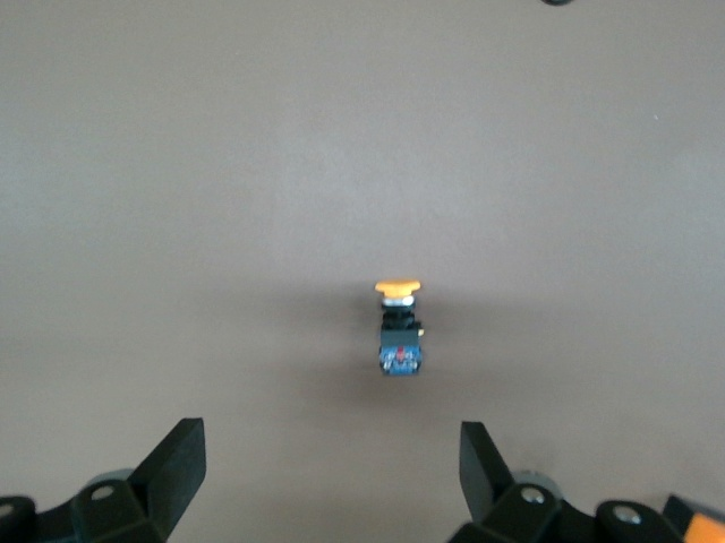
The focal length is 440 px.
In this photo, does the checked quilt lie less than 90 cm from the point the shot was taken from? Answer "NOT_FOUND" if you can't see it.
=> NOT_FOUND
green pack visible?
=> Nope
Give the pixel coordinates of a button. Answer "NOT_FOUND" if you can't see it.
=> column 399, row 329
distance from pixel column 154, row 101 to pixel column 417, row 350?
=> 32.4 cm
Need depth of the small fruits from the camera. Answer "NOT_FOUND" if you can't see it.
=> NOT_FOUND
